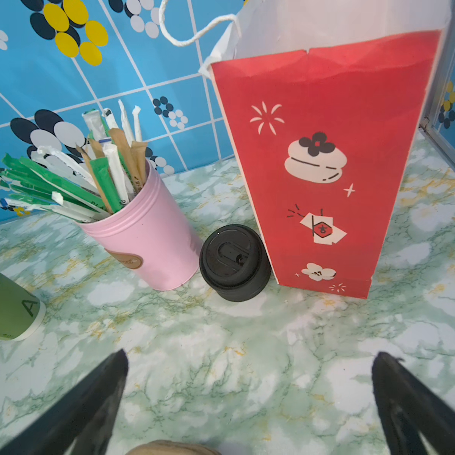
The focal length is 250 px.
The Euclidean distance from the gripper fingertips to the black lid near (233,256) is 22.7 cm.
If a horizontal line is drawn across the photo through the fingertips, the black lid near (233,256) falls above it.
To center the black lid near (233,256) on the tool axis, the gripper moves 1.2 cm to the left and 9.2 cm down.
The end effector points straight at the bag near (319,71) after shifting 3.8 cm to the right and 9.4 cm up.
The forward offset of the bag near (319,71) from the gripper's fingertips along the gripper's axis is 8.6 cm.
